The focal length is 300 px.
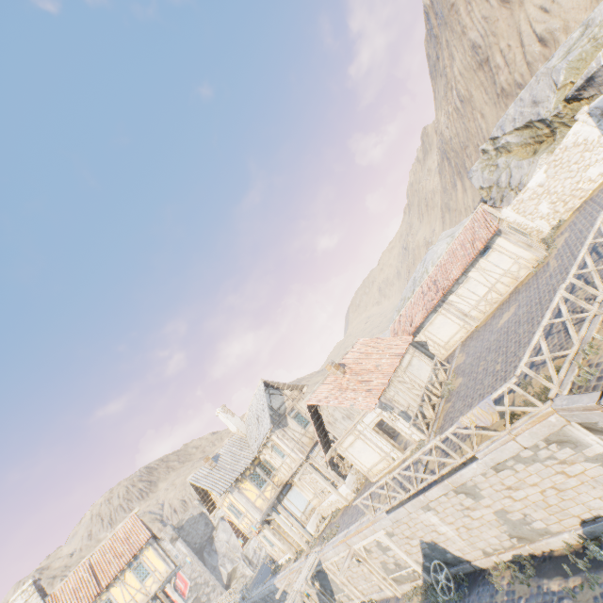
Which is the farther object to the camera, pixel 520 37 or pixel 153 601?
pixel 520 37

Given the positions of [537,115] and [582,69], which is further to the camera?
[537,115]

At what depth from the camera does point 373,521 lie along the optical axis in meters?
14.0

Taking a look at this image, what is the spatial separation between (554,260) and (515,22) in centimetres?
4237

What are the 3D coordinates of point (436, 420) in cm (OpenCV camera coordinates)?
(688, 606, 1534)

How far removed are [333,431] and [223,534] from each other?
5278 centimetres

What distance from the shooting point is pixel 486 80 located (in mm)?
45625

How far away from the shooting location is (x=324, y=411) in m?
18.2

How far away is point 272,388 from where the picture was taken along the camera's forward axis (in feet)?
79.2

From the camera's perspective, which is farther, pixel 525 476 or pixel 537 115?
pixel 537 115

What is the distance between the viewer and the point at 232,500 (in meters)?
22.3

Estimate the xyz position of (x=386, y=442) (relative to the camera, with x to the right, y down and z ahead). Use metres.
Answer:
(4.66, 7.69, 16.47)

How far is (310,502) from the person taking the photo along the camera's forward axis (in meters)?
23.6

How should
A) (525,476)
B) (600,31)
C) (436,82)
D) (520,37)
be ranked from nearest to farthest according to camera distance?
1. (525,476)
2. (600,31)
3. (520,37)
4. (436,82)

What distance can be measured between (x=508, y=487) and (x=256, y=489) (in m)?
18.2

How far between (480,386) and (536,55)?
42.1 m

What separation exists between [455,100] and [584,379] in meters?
65.9

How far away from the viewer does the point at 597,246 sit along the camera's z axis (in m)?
12.1

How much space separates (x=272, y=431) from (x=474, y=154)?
55.5m

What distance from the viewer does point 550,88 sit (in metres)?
19.1

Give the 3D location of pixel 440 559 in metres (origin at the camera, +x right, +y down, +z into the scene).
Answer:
(5.79, 10.73, 12.55)

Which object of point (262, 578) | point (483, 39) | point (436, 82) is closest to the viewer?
point (262, 578)

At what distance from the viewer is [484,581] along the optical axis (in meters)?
10.9
